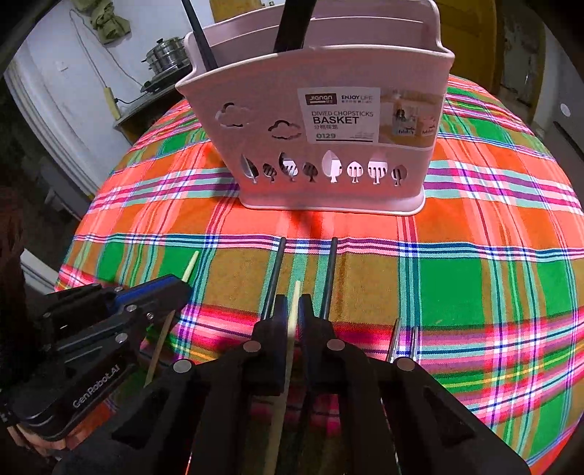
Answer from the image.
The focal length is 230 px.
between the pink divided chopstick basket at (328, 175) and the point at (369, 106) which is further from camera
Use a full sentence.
Given the pink divided chopstick basket at (328, 175) and the point at (369, 106), the farther one from the lens is the pink divided chopstick basket at (328, 175).
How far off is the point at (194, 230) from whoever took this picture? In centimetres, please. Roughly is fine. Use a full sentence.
Measured from the camera, the point at (194, 230) is 17 cm away.
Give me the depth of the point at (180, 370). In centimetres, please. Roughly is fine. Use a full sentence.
The point at (180, 370) appears at a camera distance of 6 cm.
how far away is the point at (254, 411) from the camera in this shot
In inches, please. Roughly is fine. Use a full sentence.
In camera coordinates, the point at (254, 411) has a depth of 4 in.
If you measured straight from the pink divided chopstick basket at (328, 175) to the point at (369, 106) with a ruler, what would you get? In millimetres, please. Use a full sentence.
The straight-line distance between the pink divided chopstick basket at (328, 175) and the point at (369, 106) is 55 mm.
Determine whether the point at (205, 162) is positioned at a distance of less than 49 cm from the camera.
yes
